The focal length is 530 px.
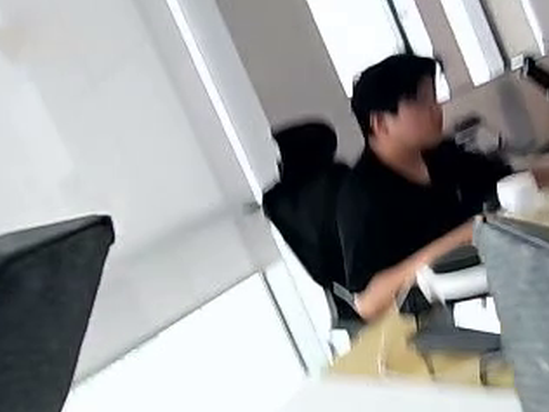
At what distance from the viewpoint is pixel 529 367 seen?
3.14 inches

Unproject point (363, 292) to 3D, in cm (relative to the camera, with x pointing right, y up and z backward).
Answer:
(21.1, -20.4, -123.4)

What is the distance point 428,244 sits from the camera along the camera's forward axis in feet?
4.09

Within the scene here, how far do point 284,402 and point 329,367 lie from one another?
90 millimetres

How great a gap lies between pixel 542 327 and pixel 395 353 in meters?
0.72

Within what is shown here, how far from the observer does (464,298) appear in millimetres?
763

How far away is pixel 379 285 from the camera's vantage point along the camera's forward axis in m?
1.20

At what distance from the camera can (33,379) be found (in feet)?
0.25

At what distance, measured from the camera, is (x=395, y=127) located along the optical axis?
1216mm

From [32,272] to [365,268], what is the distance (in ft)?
3.95

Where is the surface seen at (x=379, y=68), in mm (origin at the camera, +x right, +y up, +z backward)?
(243, 317, -1200)

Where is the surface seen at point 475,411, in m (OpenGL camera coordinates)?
(0.209, -0.214, -0.549)

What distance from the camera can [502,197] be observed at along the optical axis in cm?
61.0

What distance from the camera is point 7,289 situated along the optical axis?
0.07m

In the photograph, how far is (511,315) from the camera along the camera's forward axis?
3.33 inches
